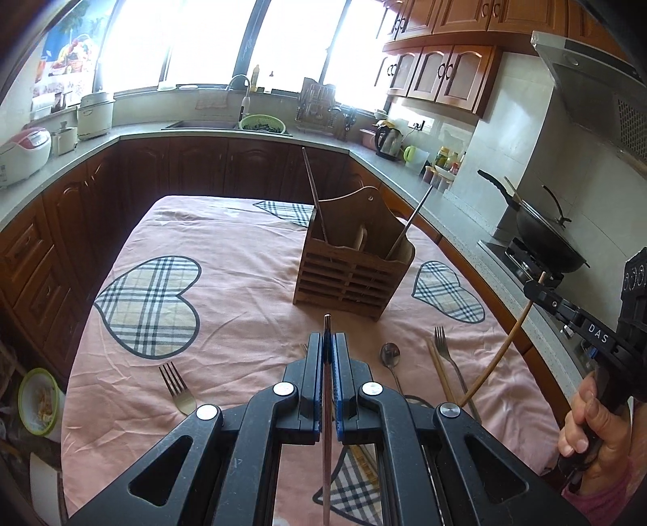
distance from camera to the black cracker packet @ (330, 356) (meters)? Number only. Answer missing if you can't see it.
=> missing
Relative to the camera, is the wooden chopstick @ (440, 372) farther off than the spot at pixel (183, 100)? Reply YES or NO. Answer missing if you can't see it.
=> NO
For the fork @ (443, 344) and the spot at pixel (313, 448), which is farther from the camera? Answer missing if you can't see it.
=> fork @ (443, 344)
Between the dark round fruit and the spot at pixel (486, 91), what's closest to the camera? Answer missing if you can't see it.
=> missing
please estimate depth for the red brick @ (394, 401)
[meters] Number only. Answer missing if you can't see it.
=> missing
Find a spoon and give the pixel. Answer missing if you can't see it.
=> (390, 356)
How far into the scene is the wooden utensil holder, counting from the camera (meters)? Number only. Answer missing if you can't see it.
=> 0.367
